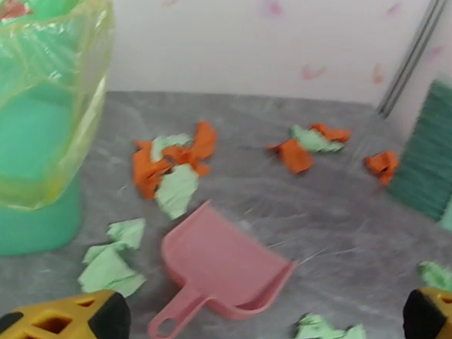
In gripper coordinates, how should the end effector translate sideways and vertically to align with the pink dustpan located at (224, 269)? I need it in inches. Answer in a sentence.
The alignment correction needed for the pink dustpan located at (224, 269) in the gripper's own frame is 2.2 inches left and 8.1 inches down.
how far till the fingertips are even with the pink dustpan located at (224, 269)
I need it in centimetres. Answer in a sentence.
The axial distance from the jaws to the pink dustpan located at (224, 269) is 20.3 centimetres.
